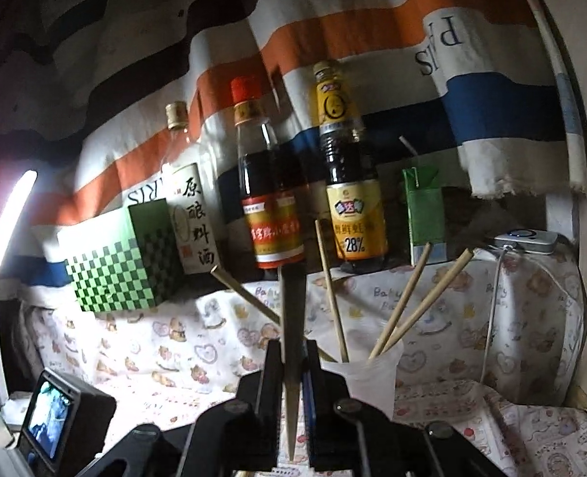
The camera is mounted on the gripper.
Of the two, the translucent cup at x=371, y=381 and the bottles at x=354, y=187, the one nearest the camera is the translucent cup.
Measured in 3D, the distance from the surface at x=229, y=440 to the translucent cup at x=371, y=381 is 0.198 m.
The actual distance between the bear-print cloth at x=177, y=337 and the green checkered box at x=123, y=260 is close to 0.129 m.
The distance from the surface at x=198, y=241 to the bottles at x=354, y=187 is 0.202 m.
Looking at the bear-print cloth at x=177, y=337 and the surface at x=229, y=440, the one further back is the bear-print cloth at x=177, y=337.
